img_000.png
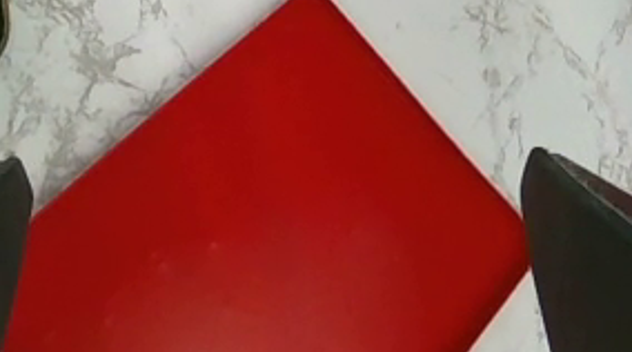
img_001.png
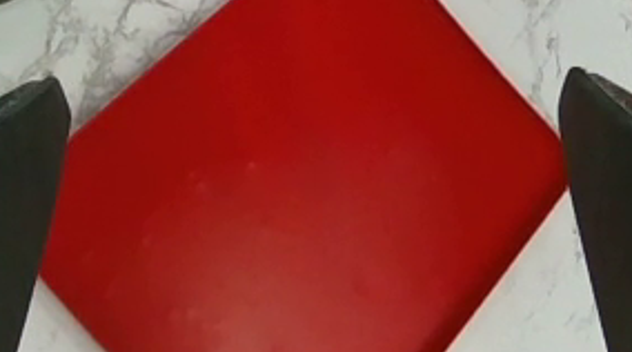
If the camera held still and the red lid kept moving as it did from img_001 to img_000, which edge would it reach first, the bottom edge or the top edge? the bottom edge
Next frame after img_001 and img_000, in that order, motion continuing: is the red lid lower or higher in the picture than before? lower
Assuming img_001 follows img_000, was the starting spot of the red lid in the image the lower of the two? yes
